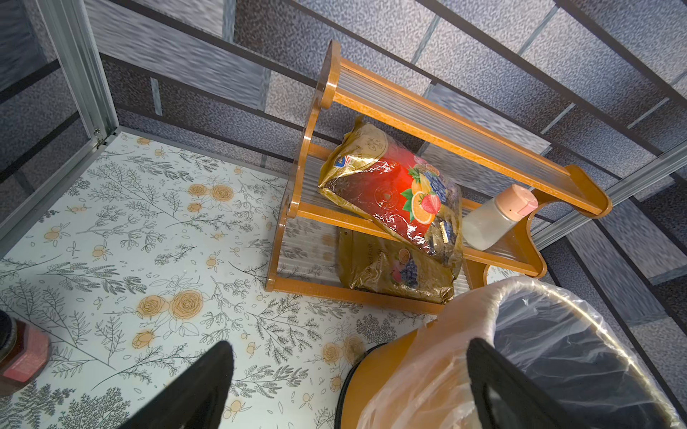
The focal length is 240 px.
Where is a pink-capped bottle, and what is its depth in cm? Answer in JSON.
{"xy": [494, 218], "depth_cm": 39.8}
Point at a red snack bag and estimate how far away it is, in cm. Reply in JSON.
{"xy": [390, 193], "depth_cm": 34.1}
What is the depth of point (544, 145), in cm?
57.7
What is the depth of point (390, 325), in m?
0.453
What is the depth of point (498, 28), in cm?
40.2
